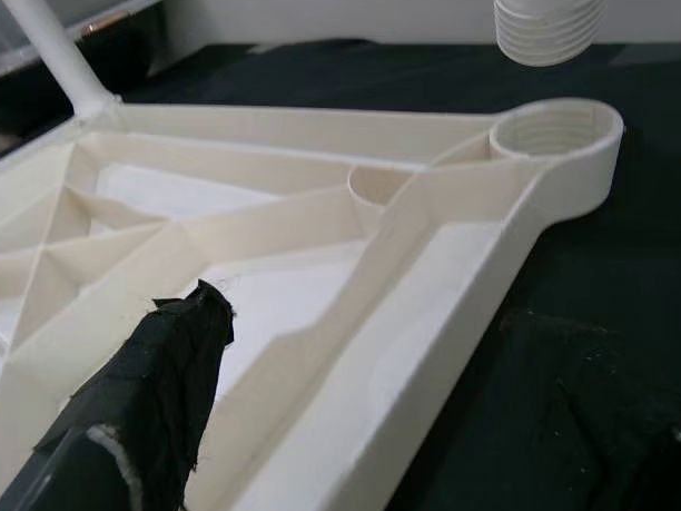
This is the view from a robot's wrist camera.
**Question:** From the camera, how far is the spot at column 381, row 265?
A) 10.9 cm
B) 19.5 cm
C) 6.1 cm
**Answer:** B)

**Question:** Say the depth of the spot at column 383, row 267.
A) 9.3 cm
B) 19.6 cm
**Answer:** B)

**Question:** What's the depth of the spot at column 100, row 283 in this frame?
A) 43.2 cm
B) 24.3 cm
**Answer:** B)

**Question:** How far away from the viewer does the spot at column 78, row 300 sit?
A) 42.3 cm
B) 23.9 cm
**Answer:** B)

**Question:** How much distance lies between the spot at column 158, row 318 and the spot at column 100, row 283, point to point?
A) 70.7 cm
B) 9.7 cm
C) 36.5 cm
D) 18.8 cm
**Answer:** D)

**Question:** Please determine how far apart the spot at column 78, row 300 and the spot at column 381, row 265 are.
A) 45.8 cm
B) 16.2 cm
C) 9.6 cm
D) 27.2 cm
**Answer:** B)

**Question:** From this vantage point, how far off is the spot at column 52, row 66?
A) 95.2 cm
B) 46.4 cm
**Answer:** B)

